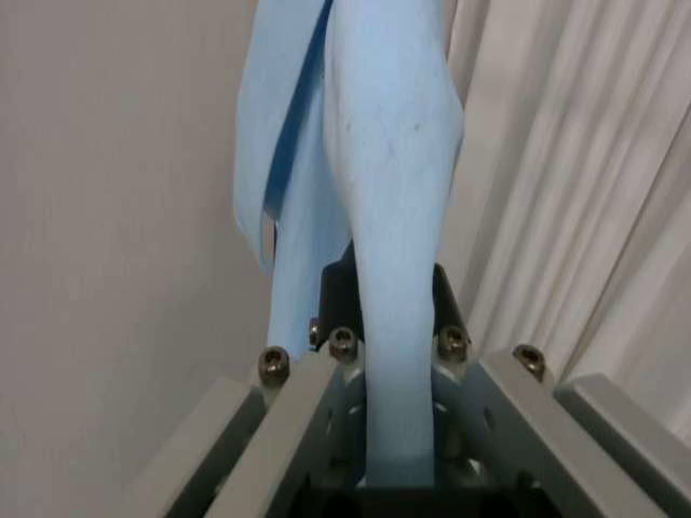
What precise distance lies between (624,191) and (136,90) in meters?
0.62

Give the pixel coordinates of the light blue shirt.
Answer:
(393, 162)

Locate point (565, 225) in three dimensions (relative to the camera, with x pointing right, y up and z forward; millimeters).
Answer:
(357, 44, 556)

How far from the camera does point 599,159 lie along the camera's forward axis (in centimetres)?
50.7

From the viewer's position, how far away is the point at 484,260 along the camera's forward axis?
66.3 cm

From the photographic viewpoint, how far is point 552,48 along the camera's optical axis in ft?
1.69

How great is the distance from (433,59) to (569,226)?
21.77 inches

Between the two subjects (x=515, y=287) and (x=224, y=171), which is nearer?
(x=224, y=171)

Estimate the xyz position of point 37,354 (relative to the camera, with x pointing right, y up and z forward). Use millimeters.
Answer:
(-290, -66, 329)

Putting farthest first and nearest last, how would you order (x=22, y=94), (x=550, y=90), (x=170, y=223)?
1. (x=550, y=90)
2. (x=170, y=223)
3. (x=22, y=94)

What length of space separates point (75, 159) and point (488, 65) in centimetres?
57.9

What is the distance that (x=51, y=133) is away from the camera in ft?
0.94

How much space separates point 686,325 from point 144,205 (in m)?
0.71

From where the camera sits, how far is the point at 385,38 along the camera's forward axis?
0.357 ft

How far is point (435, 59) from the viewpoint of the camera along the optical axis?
11.1 cm

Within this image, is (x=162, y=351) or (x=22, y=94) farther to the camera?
(x=162, y=351)

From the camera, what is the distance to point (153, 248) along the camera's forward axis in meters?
0.37

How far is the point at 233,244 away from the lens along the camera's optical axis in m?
0.44
